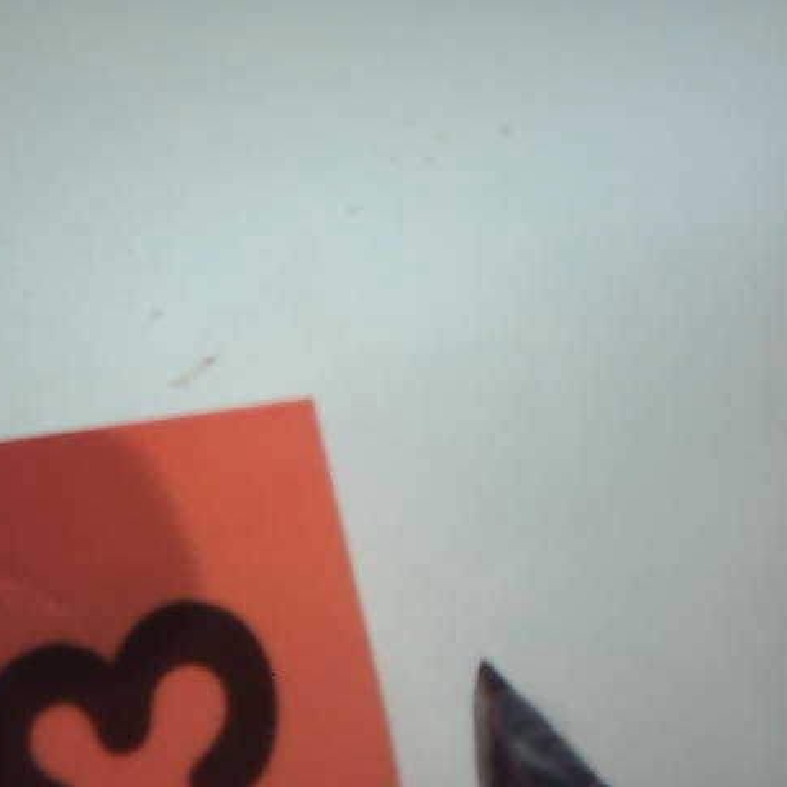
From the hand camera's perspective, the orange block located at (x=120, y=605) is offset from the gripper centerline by 2.0 cm up.
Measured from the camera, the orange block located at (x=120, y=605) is 8.0 cm away.
